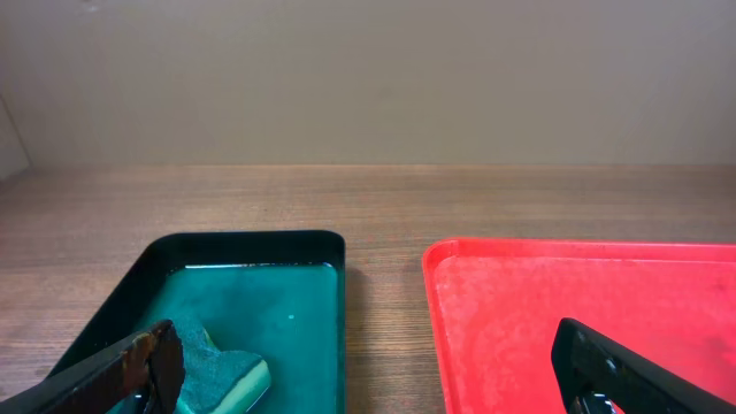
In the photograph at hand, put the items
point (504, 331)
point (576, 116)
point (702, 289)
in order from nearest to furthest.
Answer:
point (504, 331) < point (702, 289) < point (576, 116)

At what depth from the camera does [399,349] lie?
29.8cm

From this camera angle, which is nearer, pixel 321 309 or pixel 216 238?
pixel 321 309

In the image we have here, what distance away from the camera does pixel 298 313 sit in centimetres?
32.6

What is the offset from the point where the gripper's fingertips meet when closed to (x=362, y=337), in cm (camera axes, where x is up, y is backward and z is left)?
(-7.3, -21.2, 0.5)

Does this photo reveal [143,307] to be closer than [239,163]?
Yes

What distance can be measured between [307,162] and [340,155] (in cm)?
5.6

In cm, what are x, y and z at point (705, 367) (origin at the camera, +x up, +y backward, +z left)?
(-12.2, -28.4, -25.7)

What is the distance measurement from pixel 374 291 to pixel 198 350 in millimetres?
157

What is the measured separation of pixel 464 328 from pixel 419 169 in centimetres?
32.8

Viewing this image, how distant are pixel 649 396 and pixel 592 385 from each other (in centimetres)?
1.7

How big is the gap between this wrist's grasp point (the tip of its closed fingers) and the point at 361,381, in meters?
0.20

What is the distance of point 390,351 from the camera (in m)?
0.30

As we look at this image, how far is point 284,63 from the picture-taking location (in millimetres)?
535

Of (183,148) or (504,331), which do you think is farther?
(183,148)

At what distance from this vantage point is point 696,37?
0.53 m

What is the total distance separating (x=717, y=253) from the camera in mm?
397

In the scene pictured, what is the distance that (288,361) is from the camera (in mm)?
283

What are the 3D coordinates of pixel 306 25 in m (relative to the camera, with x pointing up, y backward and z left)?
(0.250, -0.510, 0.087)

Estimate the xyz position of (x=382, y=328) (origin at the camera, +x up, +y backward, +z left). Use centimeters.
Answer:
(-10.2, -31.6, -1.0)

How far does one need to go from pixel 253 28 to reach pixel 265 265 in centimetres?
33.6

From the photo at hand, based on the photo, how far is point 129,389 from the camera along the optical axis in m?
0.08

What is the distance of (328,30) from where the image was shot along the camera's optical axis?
1.685 ft

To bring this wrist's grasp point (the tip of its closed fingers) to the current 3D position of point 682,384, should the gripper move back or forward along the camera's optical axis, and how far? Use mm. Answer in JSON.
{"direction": "back", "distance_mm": 32}

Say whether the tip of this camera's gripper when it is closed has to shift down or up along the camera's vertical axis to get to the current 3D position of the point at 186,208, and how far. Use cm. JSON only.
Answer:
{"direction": "up", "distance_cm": 3.3}

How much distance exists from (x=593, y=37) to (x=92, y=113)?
0.75 m

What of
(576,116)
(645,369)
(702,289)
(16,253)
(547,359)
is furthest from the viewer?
(576,116)
